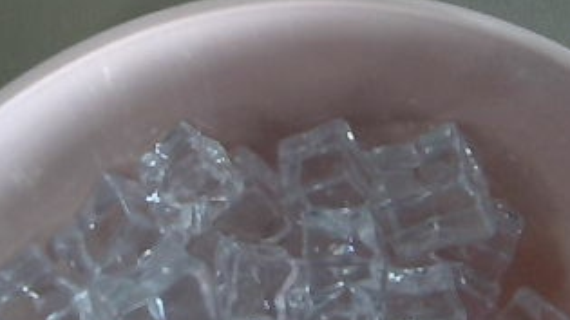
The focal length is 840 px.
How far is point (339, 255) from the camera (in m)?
0.203
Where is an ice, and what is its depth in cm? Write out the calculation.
Pixel: (319, 161)
Edges: (283, 184), (362, 157)
Size in the image = sqrt((362 - 283)^2 + (184 - 157)^2) = 83 px
Actual size: about 2.1 cm
Depth = focal length * actual size / size in the image = 840 * 2.1 / 83 = 21.3 cm
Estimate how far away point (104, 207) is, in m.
0.205
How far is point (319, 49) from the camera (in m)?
0.181
